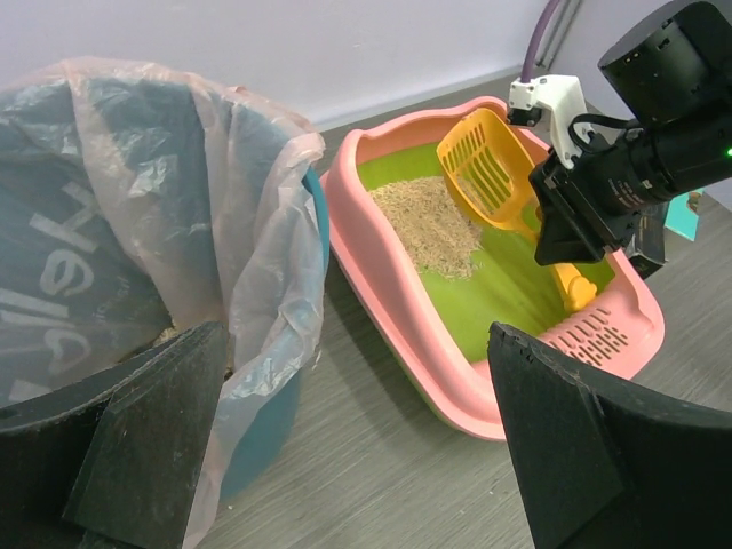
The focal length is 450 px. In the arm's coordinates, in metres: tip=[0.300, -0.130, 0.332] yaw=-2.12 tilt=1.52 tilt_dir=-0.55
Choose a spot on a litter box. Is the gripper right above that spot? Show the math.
Litter box: at (432, 319)
Where the gripper would land: (332, 505)
Error right in the picture ~ 0.078 m
Error up in the picture ~ 0.127 m
Picture right, in the arm's axes = (cos(yaw), sin(yaw)) = (cos(-2.12), sin(-2.12)) = (-0.522, -0.853)
Picture up, in the arm's axes = (-sin(yaw), cos(yaw)) = (0.853, -0.522)
Move = error right * picture right + error up * picture up = 0.078 * (-0.522, -0.853) + 0.127 * (0.853, -0.522) = (0.068, -0.133) m
New position = tip + move = (0.300, -0.130) + (0.068, -0.133) = (0.368, -0.263) m
Distance to move = sqrt(0.068**2 + (-0.133)**2) = 0.149 m
Lined up (within 0.02 m)? 0.149 >= 0.02, so no
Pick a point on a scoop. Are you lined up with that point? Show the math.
Scoop: at (486, 165)
Where the gripper would land: (332, 505)
Error right in the picture ~ 0.148 m
Error up in the picture ~ 0.305 m
Picture right, in the arm's axes = (cos(yaw), sin(yaw)) = (cos(-2.12), sin(-2.12)) = (-0.522, -0.853)
Picture up, in the arm's axes = (-sin(yaw), cos(yaw)) = (0.853, -0.522)
Move = error right * picture right + error up * picture up = 0.148 * (-0.522, -0.853) + 0.305 * (0.853, -0.522) = (0.183, -0.285) m
New position = tip + move = (0.300, -0.130) + (0.183, -0.285) = (0.483, -0.415) m
Distance to move = sqrt(0.183**2 + (-0.285)**2) = 0.339 m
Lined up (within 0.02 m)? 0.339 >= 0.02, so no
